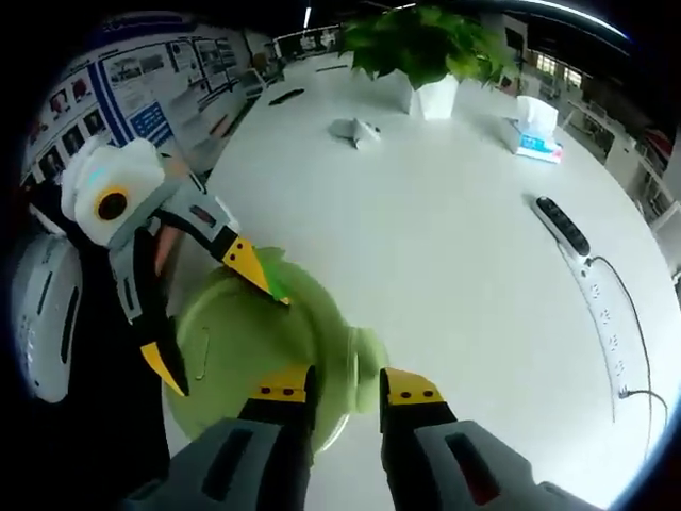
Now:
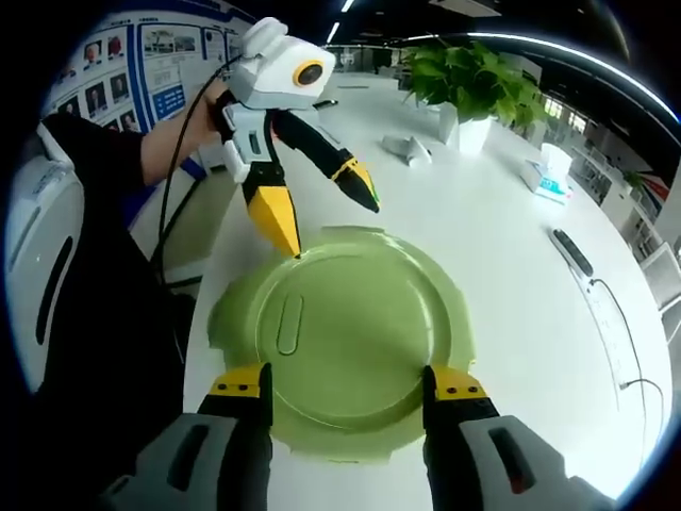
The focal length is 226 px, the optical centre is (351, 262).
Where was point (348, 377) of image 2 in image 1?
[221, 401]
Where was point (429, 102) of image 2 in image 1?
[380, 73]
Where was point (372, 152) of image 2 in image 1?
[322, 142]
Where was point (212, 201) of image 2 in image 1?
hidden
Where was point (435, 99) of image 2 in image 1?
[384, 69]
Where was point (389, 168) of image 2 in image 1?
[336, 156]
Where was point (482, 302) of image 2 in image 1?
[420, 309]
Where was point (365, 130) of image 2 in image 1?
[322, 116]
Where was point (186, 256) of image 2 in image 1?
hidden
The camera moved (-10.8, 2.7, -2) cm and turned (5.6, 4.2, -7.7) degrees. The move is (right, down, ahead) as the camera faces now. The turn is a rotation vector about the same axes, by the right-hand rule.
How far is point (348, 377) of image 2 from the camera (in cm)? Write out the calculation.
Match in image 1: (221, 401)
Lens distortion: too large to triangulate
Depth by eye ≈ 11.7 cm
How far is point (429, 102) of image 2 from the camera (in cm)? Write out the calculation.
Match in image 1: (380, 73)
Lens distortion: too large to triangulate
Depth by eye ≈ 43.2 cm
